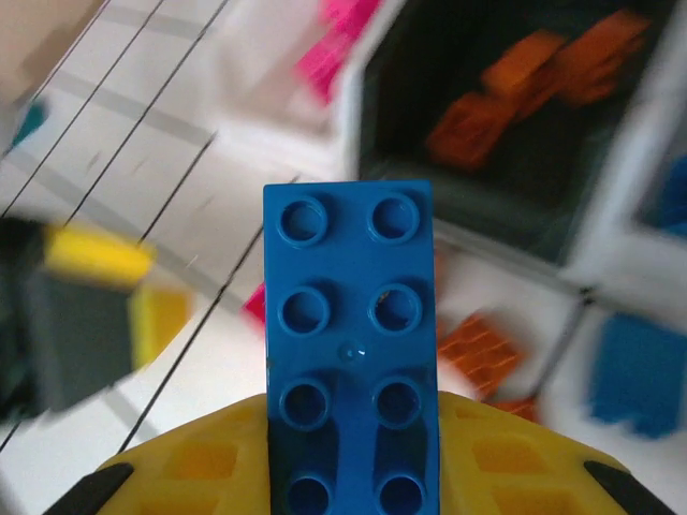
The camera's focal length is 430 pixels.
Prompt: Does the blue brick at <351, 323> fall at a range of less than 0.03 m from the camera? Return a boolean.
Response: False

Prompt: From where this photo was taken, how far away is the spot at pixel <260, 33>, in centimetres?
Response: 28.9 cm.

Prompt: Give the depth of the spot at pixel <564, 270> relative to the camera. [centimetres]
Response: About 18.9 cm.

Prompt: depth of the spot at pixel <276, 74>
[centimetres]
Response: It's about 31.4 cm away.

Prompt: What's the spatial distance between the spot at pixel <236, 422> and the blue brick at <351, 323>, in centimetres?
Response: 2.7 cm

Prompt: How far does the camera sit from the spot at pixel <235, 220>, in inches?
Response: I'd estimate 12.3 in.

